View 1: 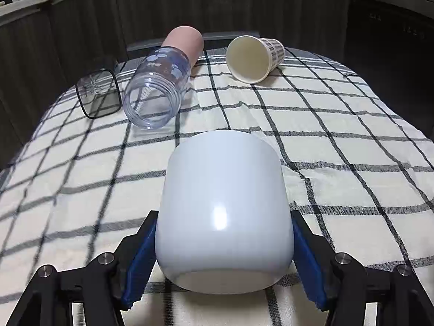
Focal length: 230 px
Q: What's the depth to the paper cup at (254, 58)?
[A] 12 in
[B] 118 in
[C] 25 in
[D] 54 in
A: [A] 12 in
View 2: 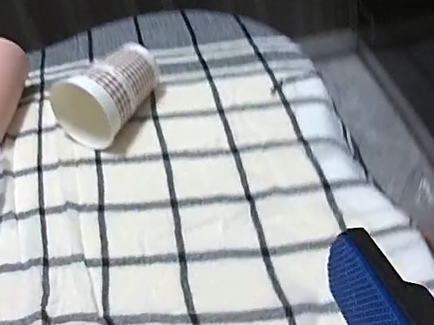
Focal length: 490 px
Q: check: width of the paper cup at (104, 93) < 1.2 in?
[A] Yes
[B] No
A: [B] No
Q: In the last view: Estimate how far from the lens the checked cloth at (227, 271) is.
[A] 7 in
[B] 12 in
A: [B] 12 in
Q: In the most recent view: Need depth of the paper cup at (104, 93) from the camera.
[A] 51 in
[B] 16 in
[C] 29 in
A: [B] 16 in
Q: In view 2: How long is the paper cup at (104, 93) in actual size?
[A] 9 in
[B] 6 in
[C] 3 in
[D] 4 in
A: [D] 4 in
